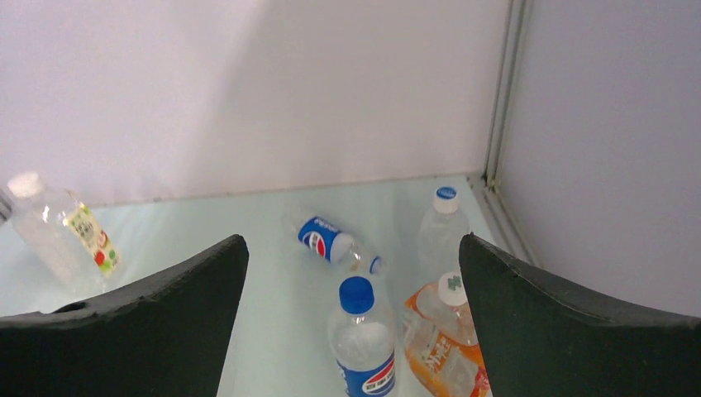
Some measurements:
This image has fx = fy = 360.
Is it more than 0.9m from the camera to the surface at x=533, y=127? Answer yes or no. no
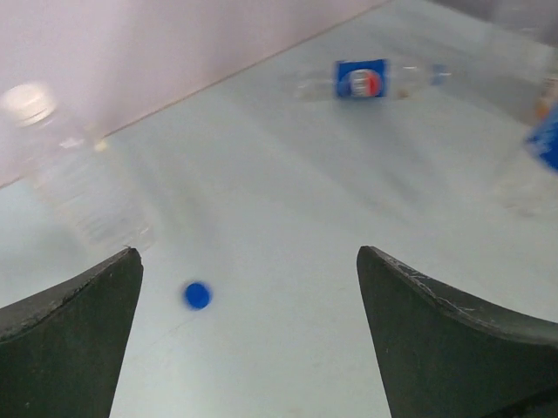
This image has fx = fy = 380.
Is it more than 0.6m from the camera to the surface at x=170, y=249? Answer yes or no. no
